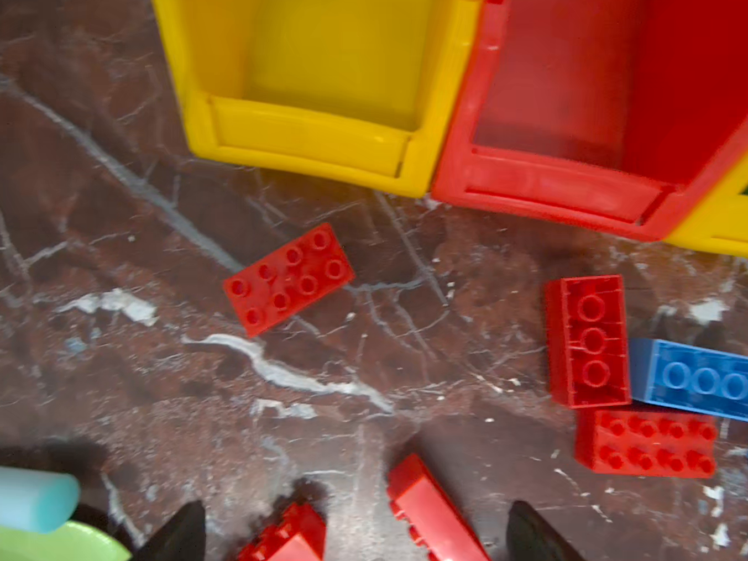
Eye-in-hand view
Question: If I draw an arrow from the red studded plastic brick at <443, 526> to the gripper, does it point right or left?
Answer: left

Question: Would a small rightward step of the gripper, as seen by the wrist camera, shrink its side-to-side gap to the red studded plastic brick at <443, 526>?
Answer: yes

